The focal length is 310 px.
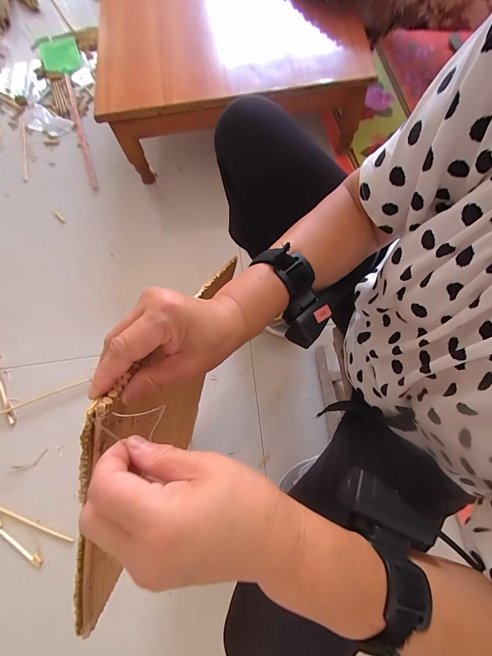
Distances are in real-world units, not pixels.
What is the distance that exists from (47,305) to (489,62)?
1149 millimetres

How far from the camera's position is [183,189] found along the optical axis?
1115mm

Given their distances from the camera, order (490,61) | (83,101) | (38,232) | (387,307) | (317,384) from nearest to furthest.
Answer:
(490,61) → (387,307) → (317,384) → (38,232) → (83,101)

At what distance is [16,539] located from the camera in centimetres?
70.5

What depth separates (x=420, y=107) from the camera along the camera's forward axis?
0.850ft

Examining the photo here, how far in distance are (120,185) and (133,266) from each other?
27.0 centimetres

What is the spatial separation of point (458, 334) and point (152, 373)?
0.25m

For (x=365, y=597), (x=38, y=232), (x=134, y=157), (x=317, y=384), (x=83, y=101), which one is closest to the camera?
(x=365, y=597)

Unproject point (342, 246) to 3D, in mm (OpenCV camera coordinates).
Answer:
(106, -86, 333)

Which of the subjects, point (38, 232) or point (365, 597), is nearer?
point (365, 597)

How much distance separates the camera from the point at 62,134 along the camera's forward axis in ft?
3.71

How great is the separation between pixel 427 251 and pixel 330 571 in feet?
0.83

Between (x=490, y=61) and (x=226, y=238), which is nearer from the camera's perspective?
(x=490, y=61)

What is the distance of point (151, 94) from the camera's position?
91.2cm

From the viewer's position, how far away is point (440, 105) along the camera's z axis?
0.24 m

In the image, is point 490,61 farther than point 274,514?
Yes

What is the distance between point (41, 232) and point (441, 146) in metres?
1.14

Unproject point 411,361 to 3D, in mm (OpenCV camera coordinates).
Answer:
(179, 37, 316)

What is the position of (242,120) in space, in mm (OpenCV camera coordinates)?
(-1, -278, 443)

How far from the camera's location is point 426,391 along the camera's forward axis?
299 mm

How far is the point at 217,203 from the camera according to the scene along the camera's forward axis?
1205 mm

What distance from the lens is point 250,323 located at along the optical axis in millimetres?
280

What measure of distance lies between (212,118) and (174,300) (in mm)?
819
